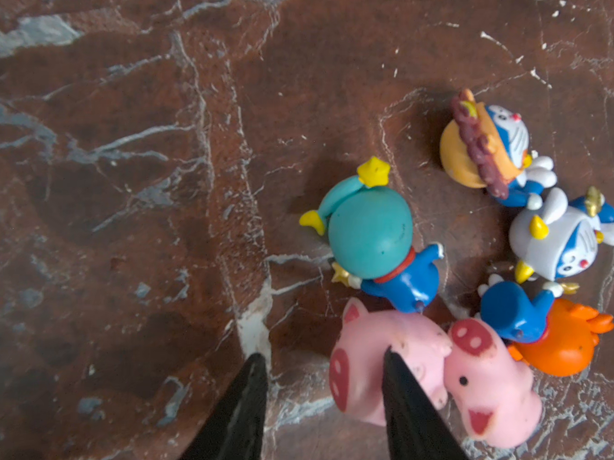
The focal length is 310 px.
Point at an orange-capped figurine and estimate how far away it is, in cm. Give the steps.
Pixel: (559, 353)
Edge pixels: (539, 370), (583, 305)
Apparent size = sqrt((583 - 539)^2 + (370 - 305)^2) = 78 px
True size ≈ 3.0 cm
Distance = focal length * true size / apparent size = 310 * 3.0 / 78 = 11.9 cm
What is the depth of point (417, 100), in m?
0.121
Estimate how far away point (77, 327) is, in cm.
9.6
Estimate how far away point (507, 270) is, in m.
0.138
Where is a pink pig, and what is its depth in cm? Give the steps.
Pixel: (490, 382)
Edge pixels: (455, 398), (526, 365)
Apparent size = sqrt((526 - 455)^2 + (398 - 365)^2) = 78 px
True size ≈ 2.8 cm
Distance = focal length * true size / apparent size = 310 * 2.8 / 78 = 11.1 cm
